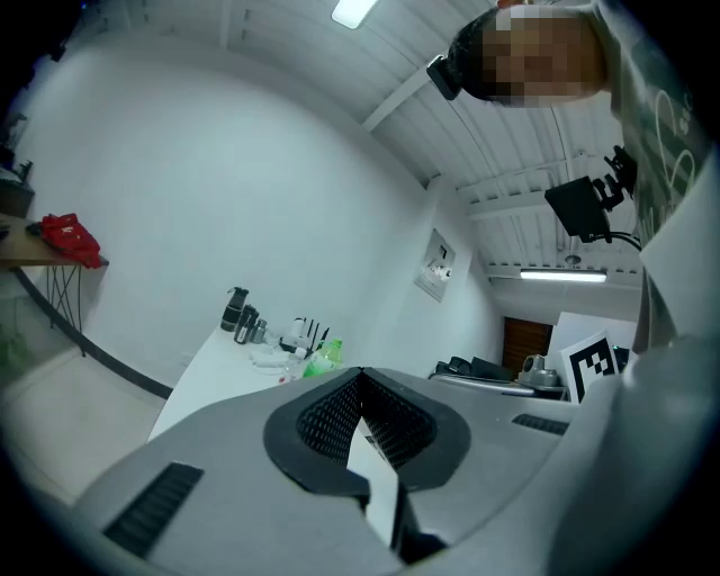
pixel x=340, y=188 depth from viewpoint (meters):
1.2
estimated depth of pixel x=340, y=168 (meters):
1.2
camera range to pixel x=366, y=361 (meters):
1.3
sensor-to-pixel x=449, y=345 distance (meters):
1.8
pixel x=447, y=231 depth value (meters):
1.6
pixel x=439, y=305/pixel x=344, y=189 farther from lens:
pixel x=439, y=305
